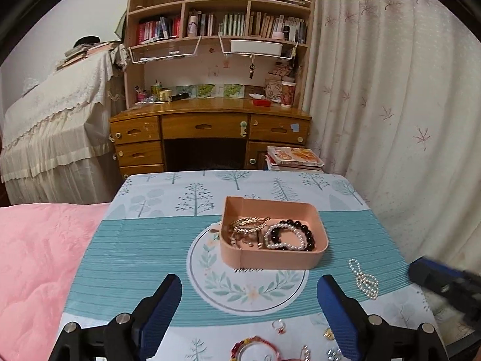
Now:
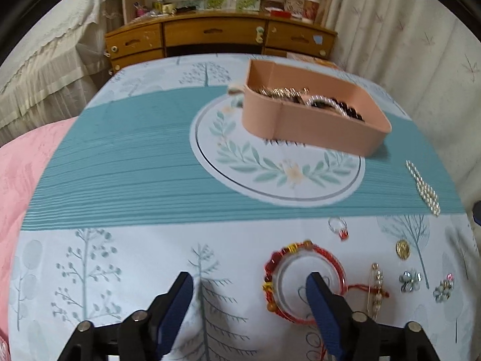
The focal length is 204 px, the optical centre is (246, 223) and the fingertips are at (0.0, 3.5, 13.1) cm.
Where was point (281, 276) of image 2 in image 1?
[240, 355]
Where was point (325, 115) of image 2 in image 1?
[273, 252]
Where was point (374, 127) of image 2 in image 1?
[311, 252]
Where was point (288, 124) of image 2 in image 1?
[249, 260]
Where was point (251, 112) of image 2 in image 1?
[225, 252]
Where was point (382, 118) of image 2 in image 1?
[323, 237]
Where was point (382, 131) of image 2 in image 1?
[319, 252]
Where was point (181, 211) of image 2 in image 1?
[183, 319]
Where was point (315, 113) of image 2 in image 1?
[265, 252]
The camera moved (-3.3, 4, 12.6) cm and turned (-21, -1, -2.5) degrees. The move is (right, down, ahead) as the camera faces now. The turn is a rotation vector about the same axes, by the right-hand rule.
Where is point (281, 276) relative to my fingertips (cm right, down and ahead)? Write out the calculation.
In image 1: (240, 355)
Lens distortion: too large to triangulate
Depth by eye ≈ 14.0 cm
Right of the camera = (x - centre x) × depth / focal length = (281 - 246) × 14.0 / 204 = 2.4 cm
Down from the camera = (y - centre y) × depth / focal length = (276 - 223) × 14.0 / 204 = 3.6 cm
Offset = (right, down, depth) - fingertips = (2.4, 3.6, 14.0) - (0.0, 3.5, 13.1) = (2.4, 0.1, 0.9) cm
If I closed now, would that point be between the fingertips? maybe
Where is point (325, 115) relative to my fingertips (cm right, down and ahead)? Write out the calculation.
In image 1: (273, 252)
Lens distortion: too large to triangulate
Depth by eye ≈ 16.6 cm
Right of the camera ≈ 7.6 cm
Down from the camera ≈ -10.4 cm
Offset = (right, down, depth) - fingertips = (7.6, -10.4, 16.6) - (0.0, 3.5, 13.1) = (7.6, -13.9, 3.5) cm
If I closed now, would that point be between the fingertips? no
